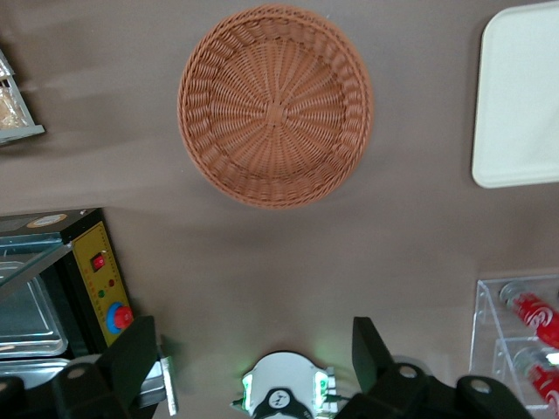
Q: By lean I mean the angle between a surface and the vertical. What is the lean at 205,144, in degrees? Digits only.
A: 36
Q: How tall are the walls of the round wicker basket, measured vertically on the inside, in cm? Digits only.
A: 4.8
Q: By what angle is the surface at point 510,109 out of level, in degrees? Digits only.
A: 0
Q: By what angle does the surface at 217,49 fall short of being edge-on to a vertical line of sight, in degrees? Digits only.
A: 32
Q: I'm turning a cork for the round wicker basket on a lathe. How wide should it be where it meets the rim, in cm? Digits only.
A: 27.4
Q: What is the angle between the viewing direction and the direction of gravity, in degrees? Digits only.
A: 20
